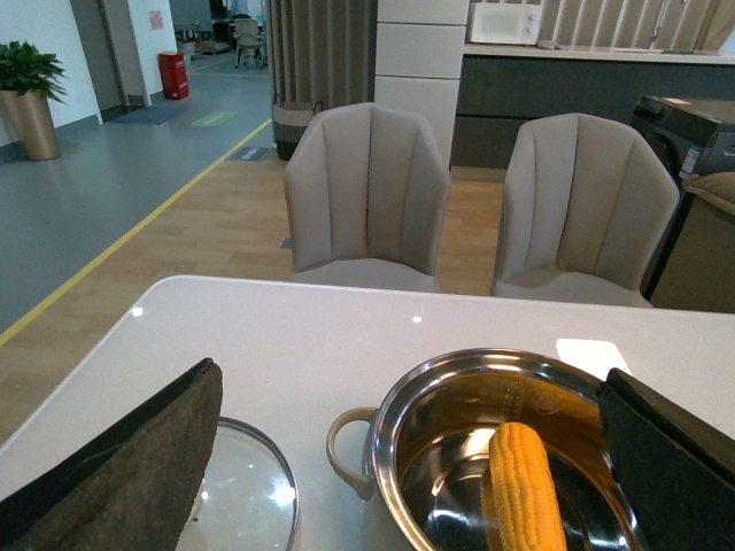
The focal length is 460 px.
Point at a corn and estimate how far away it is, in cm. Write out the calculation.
Location: (527, 488)
Opposite edges: (491, 495), (553, 482)
Span in pixels = sqrt((553 - 491)^2 + (495 - 482)^2) = 63 px
Actual span ≈ 4.8 cm
Distance = focal length * actual span / span in pixels = 460 * 4.8 / 63 = 35.0 cm
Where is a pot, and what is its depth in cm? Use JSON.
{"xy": [396, 402], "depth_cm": 38.9}
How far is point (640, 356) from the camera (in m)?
0.665
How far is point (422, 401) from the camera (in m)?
0.408
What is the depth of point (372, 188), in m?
1.384
